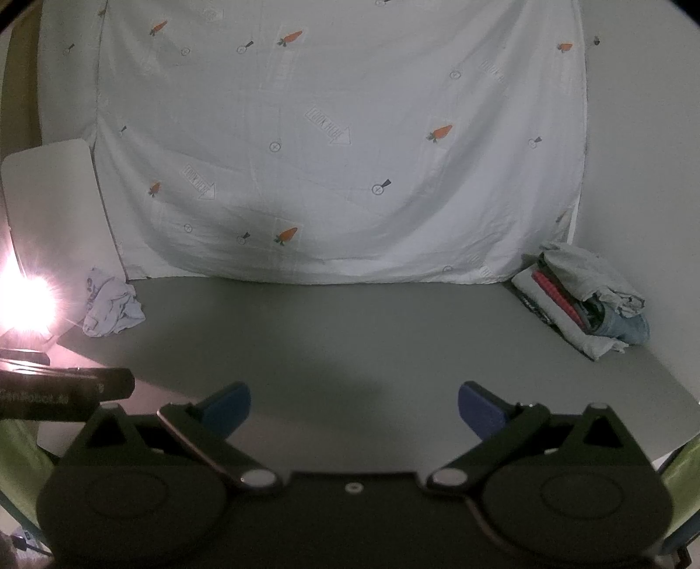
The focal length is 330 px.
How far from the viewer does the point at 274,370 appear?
616mm

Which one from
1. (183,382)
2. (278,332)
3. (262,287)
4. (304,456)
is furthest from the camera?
(262,287)

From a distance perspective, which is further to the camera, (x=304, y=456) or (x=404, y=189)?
(x=404, y=189)

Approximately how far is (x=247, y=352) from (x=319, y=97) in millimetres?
657

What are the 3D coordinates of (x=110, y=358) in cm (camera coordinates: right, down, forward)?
(-60.1, 13.6, 61.6)

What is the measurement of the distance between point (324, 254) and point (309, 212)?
0.416 feet

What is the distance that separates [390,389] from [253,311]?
43.2 centimetres

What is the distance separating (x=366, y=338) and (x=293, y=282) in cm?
33.8

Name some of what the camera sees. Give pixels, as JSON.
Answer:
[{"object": "bright lamp", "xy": [26, 302]}]

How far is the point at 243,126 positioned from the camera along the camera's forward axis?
76.5cm

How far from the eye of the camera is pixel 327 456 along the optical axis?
1.451 feet

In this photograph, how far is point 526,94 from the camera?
699 millimetres

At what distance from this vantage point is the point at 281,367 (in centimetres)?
62.2

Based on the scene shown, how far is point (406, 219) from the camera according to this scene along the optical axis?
85.5 centimetres

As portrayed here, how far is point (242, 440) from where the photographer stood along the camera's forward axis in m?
0.458

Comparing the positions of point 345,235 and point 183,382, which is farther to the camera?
point 345,235

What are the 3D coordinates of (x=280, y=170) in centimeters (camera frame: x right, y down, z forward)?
(-21.0, -35.7, 81.4)

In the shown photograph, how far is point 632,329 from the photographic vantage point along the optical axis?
599 millimetres
